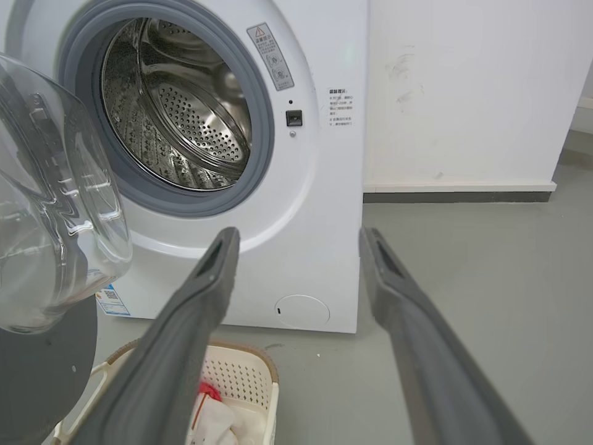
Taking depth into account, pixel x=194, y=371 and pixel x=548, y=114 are 46.2in apart.
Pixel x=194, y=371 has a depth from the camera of 2.8in.
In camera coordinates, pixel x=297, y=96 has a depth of 16.1in.
